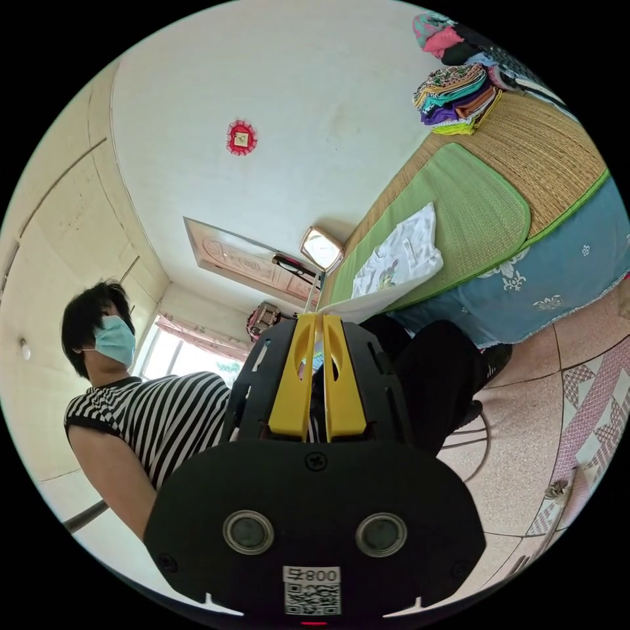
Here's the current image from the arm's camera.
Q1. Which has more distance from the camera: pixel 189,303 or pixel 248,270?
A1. pixel 189,303

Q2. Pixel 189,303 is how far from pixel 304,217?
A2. 3.22 m

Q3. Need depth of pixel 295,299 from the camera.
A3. 2.89 m

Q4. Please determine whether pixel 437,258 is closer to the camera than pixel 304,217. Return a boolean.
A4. true

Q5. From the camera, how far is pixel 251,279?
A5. 2.70 m

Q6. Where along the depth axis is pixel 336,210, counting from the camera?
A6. 1.29 m

